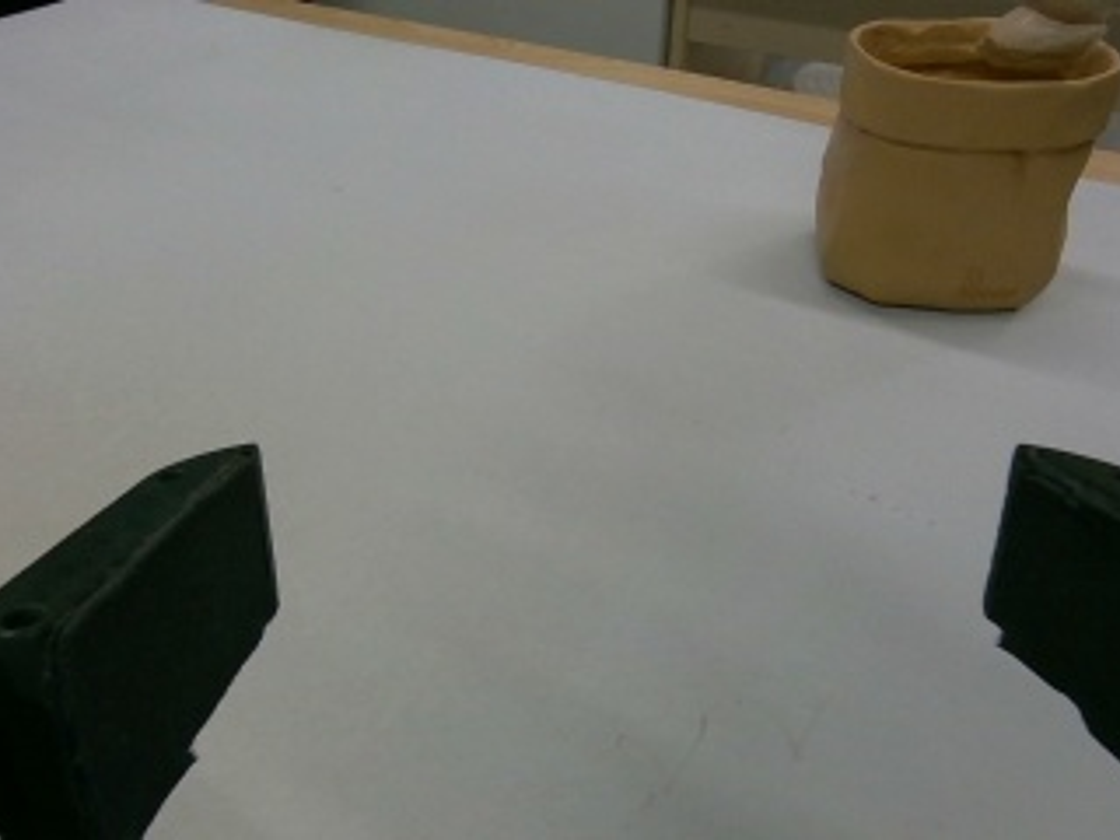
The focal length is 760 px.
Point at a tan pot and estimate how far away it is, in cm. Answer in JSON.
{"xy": [960, 148], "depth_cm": 21.6}
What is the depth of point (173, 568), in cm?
7.1
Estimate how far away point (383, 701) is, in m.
0.157
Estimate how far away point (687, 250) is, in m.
0.288
